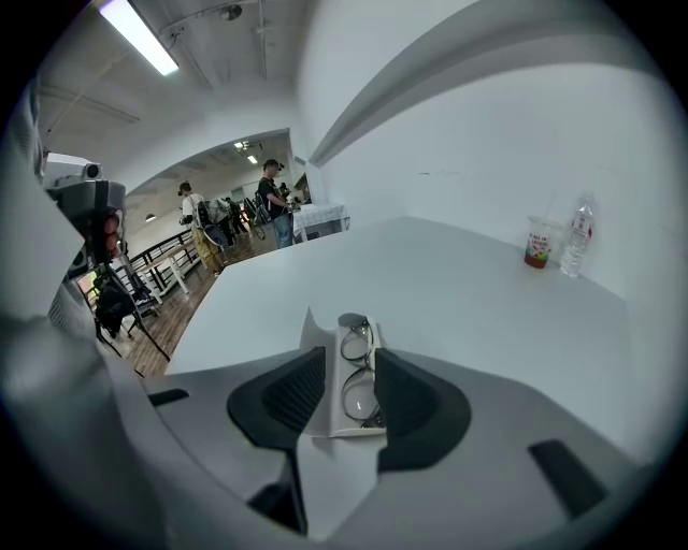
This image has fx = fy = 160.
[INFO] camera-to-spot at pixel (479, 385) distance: 14 centimeters
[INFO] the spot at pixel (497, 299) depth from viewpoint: 25 centimeters
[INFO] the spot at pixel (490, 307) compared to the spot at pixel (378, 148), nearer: The spot at pixel (490, 307)
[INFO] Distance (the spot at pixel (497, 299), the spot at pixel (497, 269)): 13 centimeters
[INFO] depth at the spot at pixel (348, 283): 38 centimeters
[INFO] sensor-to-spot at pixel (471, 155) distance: 43 centimeters
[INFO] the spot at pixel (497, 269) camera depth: 32 centimeters
